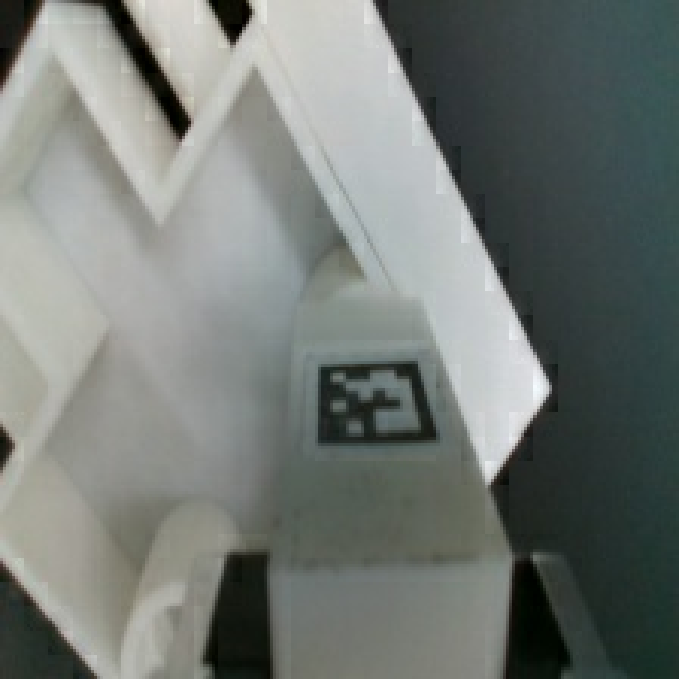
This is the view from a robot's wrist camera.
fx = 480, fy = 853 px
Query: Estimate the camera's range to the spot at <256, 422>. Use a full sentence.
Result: The distance between the lens and the spot at <256, 422> is 15.4cm.
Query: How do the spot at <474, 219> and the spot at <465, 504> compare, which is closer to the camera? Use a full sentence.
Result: The nearer to the camera, of the spot at <474, 219> and the spot at <465, 504>, is the spot at <465, 504>.
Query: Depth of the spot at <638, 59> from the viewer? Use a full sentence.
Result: From where the picture was taken, the spot at <638, 59> is about 14.4cm away.
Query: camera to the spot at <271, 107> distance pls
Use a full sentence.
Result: Along the camera's viewing axis, the spot at <271, 107> is 13.7cm out.
